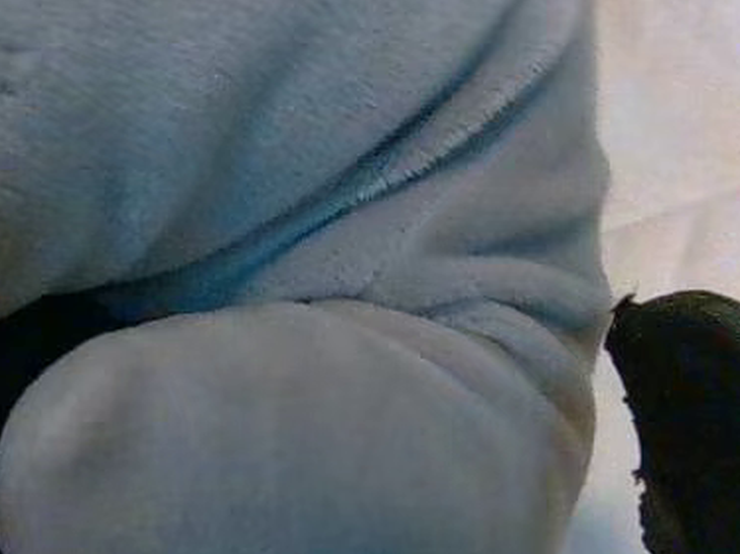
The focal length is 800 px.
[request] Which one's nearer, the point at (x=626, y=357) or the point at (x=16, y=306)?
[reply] Closer: the point at (x=16, y=306)
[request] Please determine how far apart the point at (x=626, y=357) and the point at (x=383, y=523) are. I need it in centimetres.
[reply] 5.0 cm
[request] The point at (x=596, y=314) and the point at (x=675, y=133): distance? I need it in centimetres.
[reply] Around 17.3 cm.
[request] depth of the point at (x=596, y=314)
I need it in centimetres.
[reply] About 10.4 cm.
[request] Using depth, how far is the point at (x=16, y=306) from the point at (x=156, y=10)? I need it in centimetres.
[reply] approx 2.9 cm
